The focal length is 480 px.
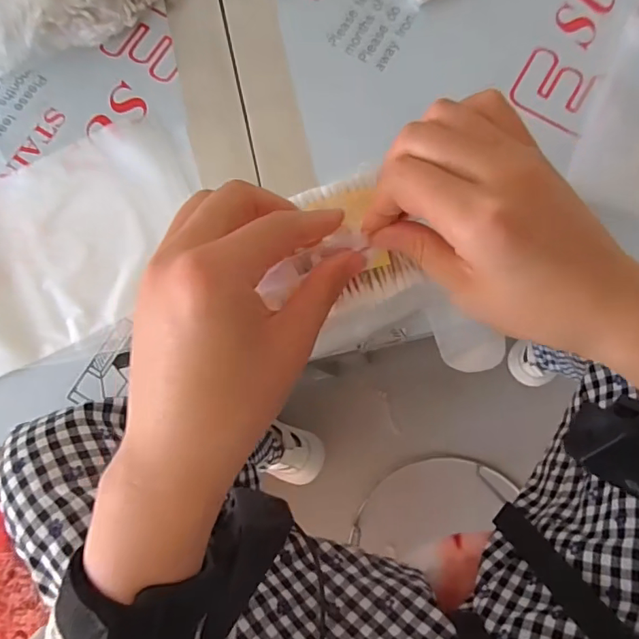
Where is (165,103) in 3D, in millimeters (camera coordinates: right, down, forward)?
(-154, -222, 520)

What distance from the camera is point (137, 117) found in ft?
1.717

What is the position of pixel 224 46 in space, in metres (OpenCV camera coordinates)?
(-0.095, -0.286, 0.522)

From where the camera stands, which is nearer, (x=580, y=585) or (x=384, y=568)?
(x=580, y=585)

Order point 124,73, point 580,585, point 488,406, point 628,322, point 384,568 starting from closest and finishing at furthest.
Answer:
point 628,322
point 580,585
point 384,568
point 124,73
point 488,406

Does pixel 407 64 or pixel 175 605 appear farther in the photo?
pixel 407 64

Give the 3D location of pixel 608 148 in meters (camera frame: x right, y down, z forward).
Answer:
(0.277, -0.163, 0.434)

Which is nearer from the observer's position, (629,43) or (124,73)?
(629,43)

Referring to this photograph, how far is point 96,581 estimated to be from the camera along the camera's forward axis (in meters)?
0.192

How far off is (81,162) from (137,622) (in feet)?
1.521

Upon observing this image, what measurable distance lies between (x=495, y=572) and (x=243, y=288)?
1.168ft

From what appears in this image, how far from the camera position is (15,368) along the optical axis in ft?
1.636

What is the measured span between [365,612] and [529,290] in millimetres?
320

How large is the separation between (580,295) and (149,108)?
486mm

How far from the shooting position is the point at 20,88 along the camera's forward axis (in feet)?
1.793

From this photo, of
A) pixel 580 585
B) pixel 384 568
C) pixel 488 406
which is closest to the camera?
pixel 580 585

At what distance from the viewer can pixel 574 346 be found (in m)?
0.196

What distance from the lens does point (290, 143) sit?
492mm

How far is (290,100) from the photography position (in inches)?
19.67

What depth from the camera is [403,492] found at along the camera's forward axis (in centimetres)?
84.3

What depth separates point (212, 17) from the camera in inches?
20.89

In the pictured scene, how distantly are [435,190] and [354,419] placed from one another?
74.2 cm

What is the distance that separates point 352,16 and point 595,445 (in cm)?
48.4
